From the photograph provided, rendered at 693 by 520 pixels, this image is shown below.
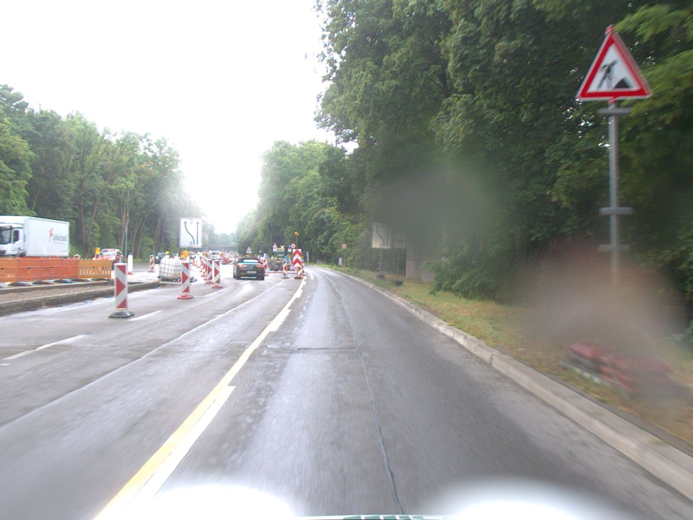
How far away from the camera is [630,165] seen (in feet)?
45.3

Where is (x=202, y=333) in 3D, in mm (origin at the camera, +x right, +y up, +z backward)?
(-2775, -1353, -13567)

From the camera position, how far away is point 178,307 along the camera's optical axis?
2019cm

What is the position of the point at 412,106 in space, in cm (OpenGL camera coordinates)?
(280, 626, -2985)

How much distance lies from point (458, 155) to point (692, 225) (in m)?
5.65

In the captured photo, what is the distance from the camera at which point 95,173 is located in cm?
7872

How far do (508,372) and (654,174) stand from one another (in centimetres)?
628

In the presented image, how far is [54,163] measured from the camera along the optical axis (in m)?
68.7

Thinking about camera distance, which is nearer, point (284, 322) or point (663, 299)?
point (284, 322)

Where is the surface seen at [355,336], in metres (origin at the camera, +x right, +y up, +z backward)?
(0.17, -1.39, -13.41)

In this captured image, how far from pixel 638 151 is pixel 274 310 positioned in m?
10.2

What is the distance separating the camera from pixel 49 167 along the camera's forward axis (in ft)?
215

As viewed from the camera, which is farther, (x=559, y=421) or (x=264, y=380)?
(x=264, y=380)

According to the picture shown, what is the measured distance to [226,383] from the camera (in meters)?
8.49

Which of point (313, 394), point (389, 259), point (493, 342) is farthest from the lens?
point (389, 259)

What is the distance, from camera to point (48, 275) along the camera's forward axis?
31699 millimetres

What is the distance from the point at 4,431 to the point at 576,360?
6.26 m

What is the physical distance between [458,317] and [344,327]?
266 cm

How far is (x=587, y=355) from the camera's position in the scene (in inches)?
326

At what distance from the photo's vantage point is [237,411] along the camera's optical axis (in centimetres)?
691

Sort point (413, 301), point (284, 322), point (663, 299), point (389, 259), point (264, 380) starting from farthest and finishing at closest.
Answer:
1. point (389, 259)
2. point (413, 301)
3. point (663, 299)
4. point (284, 322)
5. point (264, 380)

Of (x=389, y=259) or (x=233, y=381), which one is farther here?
(x=389, y=259)

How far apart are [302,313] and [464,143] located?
5897mm
